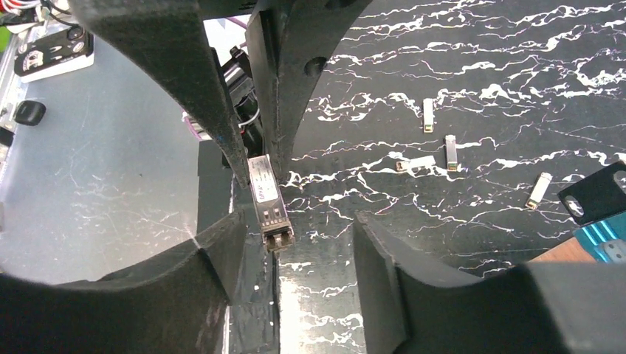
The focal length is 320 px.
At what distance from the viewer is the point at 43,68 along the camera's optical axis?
2.107 ft

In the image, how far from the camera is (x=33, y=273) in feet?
1.642

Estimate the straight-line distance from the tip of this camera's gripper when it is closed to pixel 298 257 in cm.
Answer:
32.2

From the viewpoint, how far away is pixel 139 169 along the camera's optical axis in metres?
0.543

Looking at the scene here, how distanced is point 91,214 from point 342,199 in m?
0.415

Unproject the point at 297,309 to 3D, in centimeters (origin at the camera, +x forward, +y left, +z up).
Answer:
(43.3, 2.2, -17.5)

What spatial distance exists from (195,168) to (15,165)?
359 mm

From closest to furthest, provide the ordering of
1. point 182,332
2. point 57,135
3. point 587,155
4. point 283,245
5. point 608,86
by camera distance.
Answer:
point 182,332 < point 283,245 < point 587,155 < point 608,86 < point 57,135

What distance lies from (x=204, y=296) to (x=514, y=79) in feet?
1.924

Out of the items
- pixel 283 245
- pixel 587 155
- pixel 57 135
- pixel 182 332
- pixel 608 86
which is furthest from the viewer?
pixel 57 135

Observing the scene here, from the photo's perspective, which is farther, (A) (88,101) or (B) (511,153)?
(A) (88,101)

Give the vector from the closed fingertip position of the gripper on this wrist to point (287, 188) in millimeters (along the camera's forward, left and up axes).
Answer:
(346, 32, 5)

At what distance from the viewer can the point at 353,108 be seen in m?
0.530

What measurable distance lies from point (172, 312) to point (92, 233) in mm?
549

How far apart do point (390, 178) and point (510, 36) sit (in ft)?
1.099

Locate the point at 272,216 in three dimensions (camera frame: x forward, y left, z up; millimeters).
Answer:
(143, 18, -16)

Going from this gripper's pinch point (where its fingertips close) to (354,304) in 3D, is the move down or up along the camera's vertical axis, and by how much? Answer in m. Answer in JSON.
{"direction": "down", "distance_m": 0.148}

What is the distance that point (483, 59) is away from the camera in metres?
0.533

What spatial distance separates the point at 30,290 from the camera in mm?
40

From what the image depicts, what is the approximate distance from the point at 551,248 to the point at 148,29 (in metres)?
0.512

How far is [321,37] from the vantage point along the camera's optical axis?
9.0 cm

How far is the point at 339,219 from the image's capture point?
469 mm

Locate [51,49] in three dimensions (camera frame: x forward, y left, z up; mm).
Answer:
(654, 542, 272)

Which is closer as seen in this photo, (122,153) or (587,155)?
(587,155)

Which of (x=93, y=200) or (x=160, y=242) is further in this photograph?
(x=93, y=200)

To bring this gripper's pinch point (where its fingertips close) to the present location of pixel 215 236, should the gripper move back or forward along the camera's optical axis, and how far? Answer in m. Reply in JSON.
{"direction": "back", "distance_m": 0.041}

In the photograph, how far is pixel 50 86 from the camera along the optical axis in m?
0.642
